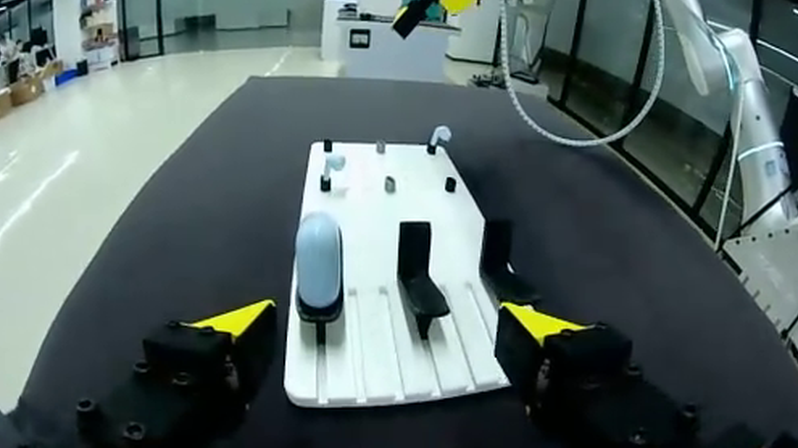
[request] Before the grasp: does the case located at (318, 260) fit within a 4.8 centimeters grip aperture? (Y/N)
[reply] Y
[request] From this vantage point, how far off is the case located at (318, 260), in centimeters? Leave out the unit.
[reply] 16.4
